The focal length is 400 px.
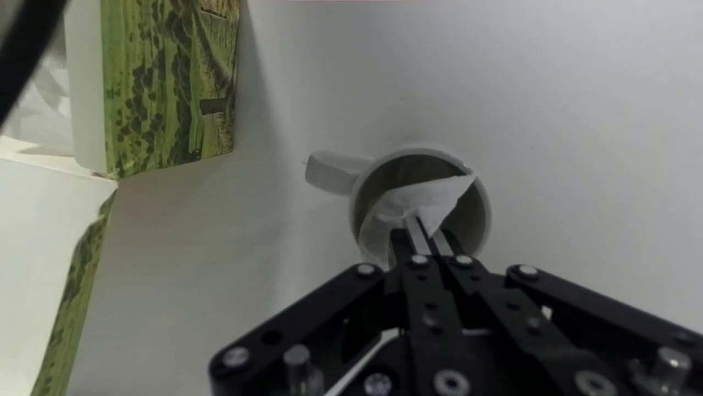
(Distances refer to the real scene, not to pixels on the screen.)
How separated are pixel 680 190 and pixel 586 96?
0.089 m

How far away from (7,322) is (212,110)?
6.91 inches

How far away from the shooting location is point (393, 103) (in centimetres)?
29.8

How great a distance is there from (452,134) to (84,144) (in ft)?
0.759

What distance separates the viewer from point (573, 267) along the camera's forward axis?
29.9cm

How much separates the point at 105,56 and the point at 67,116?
0.158 feet

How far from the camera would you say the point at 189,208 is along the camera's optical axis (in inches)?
14.41

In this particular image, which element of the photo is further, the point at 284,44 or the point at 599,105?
the point at 284,44

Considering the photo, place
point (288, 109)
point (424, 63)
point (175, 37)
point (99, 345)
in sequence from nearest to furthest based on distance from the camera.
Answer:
point (175, 37)
point (424, 63)
point (288, 109)
point (99, 345)

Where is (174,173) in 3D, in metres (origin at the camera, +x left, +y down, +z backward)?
(0.159, -0.023, -0.359)

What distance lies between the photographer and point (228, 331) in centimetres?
39.5

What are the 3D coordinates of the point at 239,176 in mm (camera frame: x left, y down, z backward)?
(97, -20, -345)

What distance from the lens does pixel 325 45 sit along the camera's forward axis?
29.8cm

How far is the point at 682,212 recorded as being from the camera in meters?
0.272

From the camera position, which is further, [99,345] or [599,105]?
[99,345]

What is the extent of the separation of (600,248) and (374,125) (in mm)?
188

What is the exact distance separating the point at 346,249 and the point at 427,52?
6.60 inches

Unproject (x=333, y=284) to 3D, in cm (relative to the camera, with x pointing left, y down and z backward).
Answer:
(0.5, 2.4, -11.5)

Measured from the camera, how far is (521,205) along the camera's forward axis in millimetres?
297

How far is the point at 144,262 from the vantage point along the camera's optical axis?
0.396 meters

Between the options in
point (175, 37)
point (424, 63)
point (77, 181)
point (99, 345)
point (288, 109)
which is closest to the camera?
point (77, 181)

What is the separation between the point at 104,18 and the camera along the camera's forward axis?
193mm

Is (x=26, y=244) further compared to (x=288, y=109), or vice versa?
(x=288, y=109)
